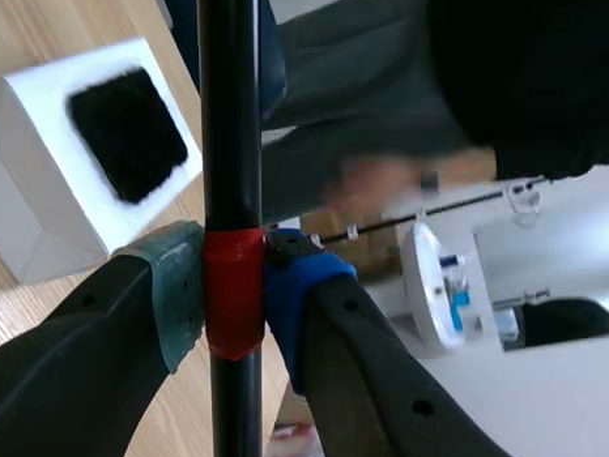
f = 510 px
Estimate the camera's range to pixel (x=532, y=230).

approximately 228.3cm

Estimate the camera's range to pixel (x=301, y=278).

approximately 9.9cm

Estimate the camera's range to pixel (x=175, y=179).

approximately 37.3cm

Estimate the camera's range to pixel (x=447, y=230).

approximately 232.7cm

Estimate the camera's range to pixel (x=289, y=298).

approximately 10.1cm

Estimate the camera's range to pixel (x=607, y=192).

approximately 211.7cm

